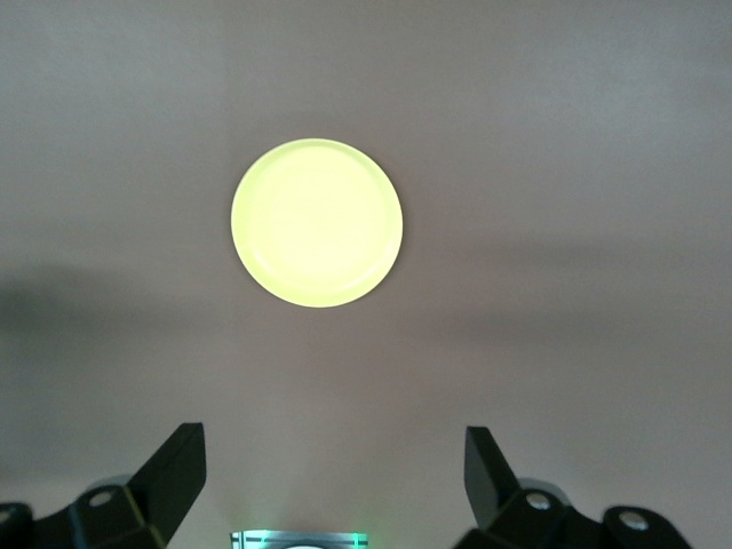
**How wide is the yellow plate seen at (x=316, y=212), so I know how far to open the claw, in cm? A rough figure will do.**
19

